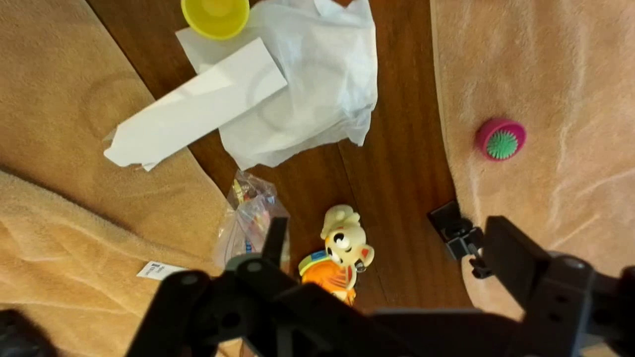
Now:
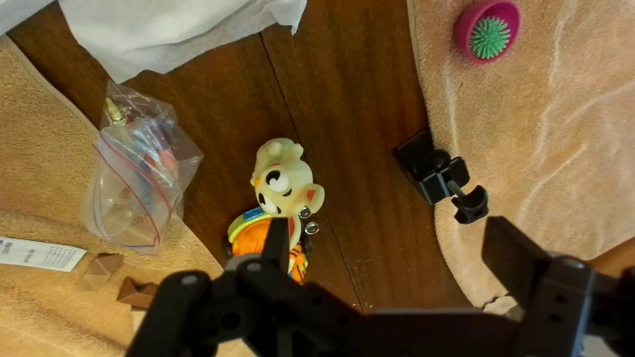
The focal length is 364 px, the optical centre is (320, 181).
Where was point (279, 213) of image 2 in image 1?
[341, 262]
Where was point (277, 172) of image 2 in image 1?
[341, 234]
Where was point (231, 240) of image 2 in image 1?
[301, 273]
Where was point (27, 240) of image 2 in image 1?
[173, 265]
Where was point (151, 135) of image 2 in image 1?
[261, 205]
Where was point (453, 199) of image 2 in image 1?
[471, 259]
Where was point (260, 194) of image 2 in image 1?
[328, 248]
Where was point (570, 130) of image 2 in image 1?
[582, 203]
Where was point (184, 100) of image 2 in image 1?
[281, 180]
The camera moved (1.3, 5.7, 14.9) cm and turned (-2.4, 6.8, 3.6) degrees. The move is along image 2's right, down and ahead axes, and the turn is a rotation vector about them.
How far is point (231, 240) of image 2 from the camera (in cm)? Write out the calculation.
Match in image 1: (301, 273)
Lens distortion: small
With the camera's turn undone = (301, 273) rotated by (2.4, -6.8, -3.6) degrees = (263, 260)
Disparity in x = 263 - 231 = 32 px
Pixels from centre = 263 - 320 = -57 px
Depth = (focal length * move right - pixels from centre * move ahead) / disparity = (364 * 1.3 - (-57) * 14.9) / 32 = (473.2 - (-849.3)) / 32 = 1322.5 / 32 = 41.3 cm
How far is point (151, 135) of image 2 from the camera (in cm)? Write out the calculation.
Match in image 1: (261, 205)
Lens distortion: small
With the camera's turn undone = (261, 205) rotated by (2.4, -6.8, -3.6) degrees = (217, 195)
Disparity in x = 217 - 151 = 66 px
Pixels from centre = 217 - 320 = -103 px
Depth = (focal length * move right - pixels from centre * move ahead) / disparity = (364 * 1.3 - (-103) * 14.9) / 66 = (473.2 - (-1534.7)) / 66 = 2007.9 / 66 = 30.4 cm
